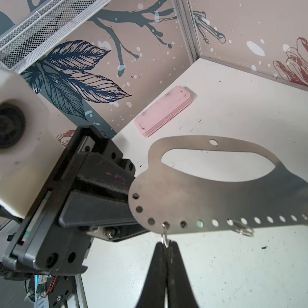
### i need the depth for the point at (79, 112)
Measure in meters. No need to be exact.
Looks like 0.64 m.

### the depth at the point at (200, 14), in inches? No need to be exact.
Maybe 23 in.

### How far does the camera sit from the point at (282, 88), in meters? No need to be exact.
Its depth is about 0.44 m.

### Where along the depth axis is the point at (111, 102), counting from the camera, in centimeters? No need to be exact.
I'd estimate 68 cm.

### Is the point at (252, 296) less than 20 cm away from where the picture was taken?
no

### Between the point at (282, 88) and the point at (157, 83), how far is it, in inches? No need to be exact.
The distance is about 18 in.

